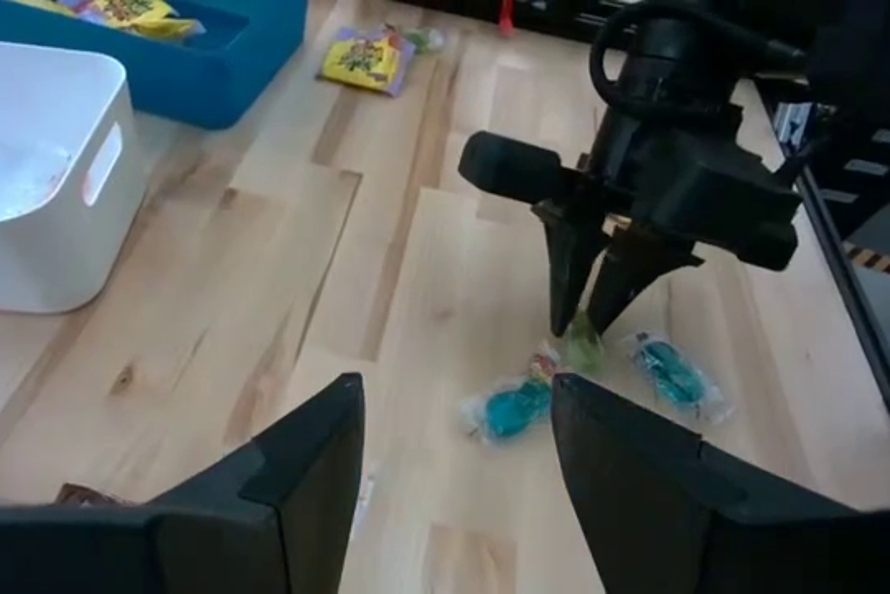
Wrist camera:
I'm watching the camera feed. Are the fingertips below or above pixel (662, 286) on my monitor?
below

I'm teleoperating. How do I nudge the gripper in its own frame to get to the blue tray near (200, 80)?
15.9 centimeters to the left, 7.5 centimeters up and 30.3 centimeters forward

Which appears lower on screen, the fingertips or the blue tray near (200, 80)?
the fingertips

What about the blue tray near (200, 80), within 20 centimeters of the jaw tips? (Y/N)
N

